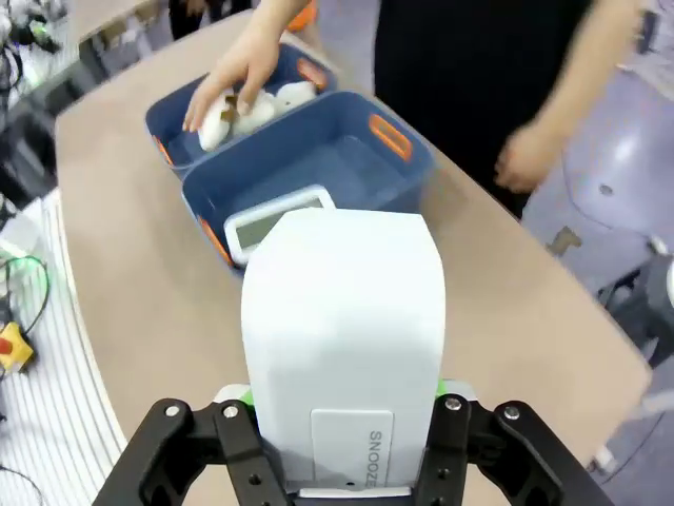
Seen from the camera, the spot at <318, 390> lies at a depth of 3.4 in.
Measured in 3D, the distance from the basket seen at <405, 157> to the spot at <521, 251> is 7.9 in.
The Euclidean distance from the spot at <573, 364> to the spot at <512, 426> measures 15.1 in.
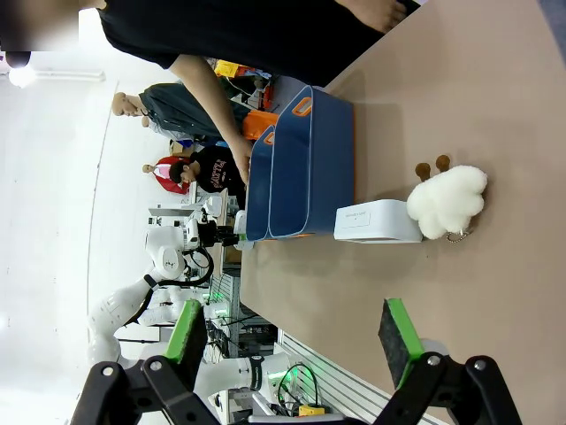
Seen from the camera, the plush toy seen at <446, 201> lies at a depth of 12.7 in.
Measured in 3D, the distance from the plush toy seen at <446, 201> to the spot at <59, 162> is 237.4 in.
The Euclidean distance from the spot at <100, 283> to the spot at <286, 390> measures 195.0 in.
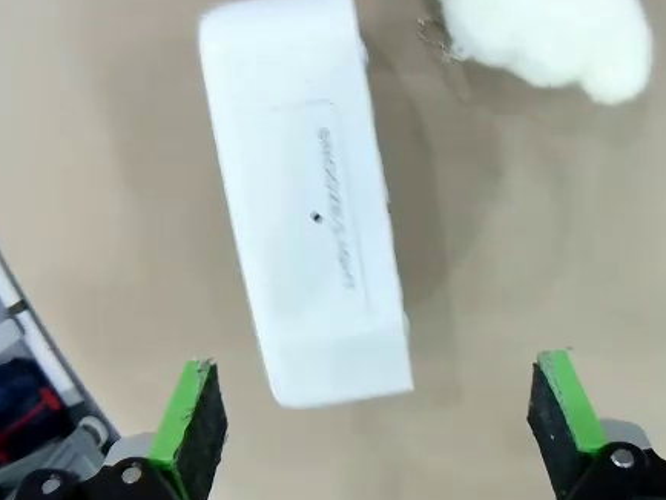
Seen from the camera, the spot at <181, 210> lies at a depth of 8.6 in.
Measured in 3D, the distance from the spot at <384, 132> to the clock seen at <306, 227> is 2.4 in.
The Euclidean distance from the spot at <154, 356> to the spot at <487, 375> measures 5.9 in.
